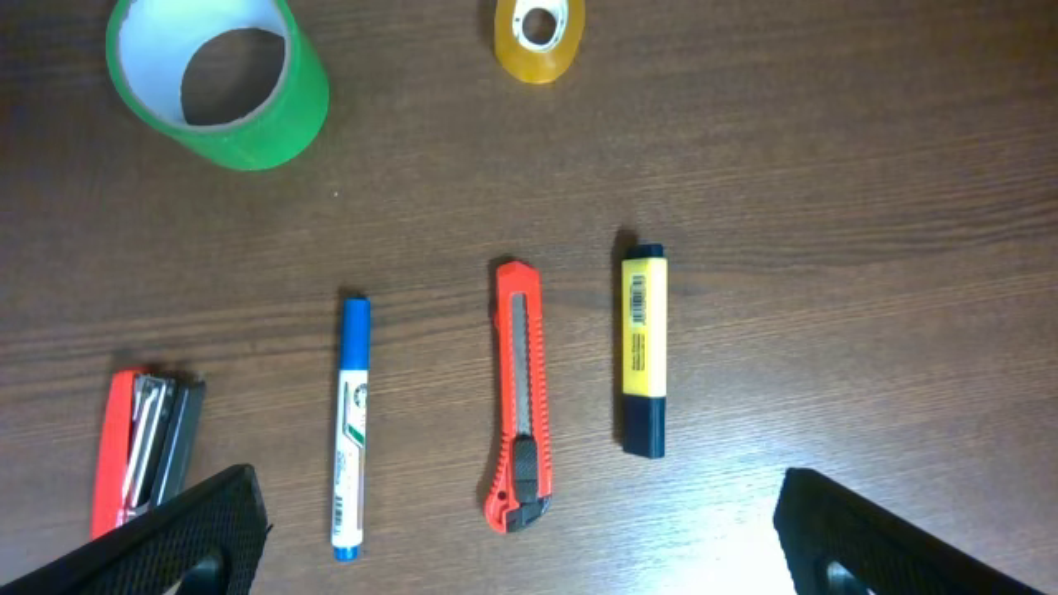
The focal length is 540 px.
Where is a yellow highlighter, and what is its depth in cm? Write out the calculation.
Position in the image: (645, 266)
Endpoints: (644, 245), (644, 456)
Size in the image = 456 - 245 = 211 px
Real size ~ 11.6 cm
Depth = focal length * real size / size in the image = 540 * 11.6 / 211 = 29.7 cm
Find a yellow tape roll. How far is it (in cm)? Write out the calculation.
Position in the image: (534, 60)
Endpoints: (495, 42), (579, 42)
Size in the image = 579 - 495 = 84 px
Real size ~ 4.8 cm
Depth = focal length * real size / size in the image = 540 * 4.8 / 84 = 30.9 cm
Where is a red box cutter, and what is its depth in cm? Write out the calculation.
Position in the image: (519, 495)
Endpoints: (516, 530), (529, 266)
Size in the image = sqrt((529 - 516)**2 + (530 - 266)**2) = 264 px
Real size ~ 14.5 cm
Depth = focal length * real size / size in the image = 540 * 14.5 / 264 = 29.7 cm
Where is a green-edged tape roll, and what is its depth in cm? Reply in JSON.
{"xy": [159, 30], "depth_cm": 27.1}
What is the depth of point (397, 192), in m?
0.307
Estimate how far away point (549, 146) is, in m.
0.315
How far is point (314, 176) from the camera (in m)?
0.304
